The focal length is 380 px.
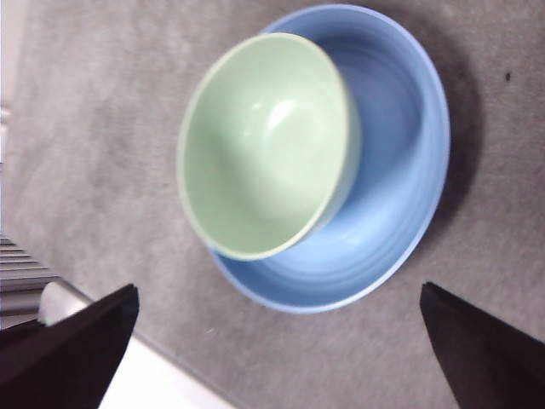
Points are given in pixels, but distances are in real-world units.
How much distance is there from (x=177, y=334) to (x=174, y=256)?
71 millimetres

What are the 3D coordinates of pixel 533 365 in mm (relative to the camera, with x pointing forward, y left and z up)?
(75, -50, -32)

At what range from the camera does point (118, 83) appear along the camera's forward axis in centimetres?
45.2

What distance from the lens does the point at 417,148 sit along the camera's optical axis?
22.4 centimetres

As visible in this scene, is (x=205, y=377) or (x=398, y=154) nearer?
(x=398, y=154)

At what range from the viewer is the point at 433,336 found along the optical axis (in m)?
0.113

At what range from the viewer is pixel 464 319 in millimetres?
97

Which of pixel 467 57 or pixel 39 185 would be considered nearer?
pixel 467 57

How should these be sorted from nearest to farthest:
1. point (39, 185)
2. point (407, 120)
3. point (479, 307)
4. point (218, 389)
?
point (479, 307) → point (407, 120) → point (218, 389) → point (39, 185)

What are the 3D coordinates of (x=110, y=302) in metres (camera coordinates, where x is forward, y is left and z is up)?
(0.107, 0.047, -0.028)

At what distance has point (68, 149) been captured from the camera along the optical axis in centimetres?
52.0

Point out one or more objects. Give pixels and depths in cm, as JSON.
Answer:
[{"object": "blue plate", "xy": [400, 170], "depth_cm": 23.1}, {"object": "green bowl", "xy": [264, 145], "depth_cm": 29.3}]

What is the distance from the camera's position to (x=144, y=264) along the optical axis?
394mm

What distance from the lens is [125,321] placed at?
0.115 metres

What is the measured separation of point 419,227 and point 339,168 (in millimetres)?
54

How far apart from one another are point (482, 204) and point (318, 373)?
0.151 meters

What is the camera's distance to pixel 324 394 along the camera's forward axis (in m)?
0.257

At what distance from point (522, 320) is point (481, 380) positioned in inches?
4.89
